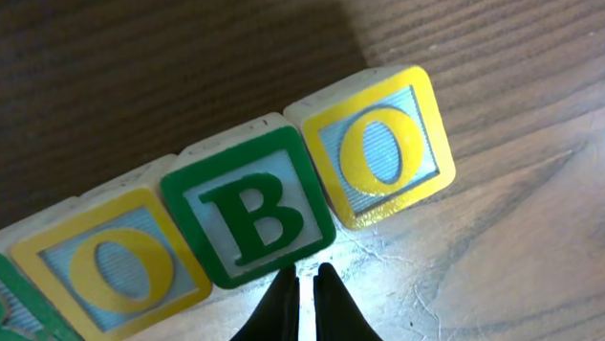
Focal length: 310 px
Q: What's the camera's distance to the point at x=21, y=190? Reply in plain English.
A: The camera sees the point at x=21, y=190 at a depth of 3.3in.
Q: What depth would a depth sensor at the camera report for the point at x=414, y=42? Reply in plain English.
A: The camera depth at the point at x=414, y=42 is 3.7in.
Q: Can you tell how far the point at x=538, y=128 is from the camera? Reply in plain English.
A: The distance between the camera and the point at x=538, y=128 comes out to 4.4in.
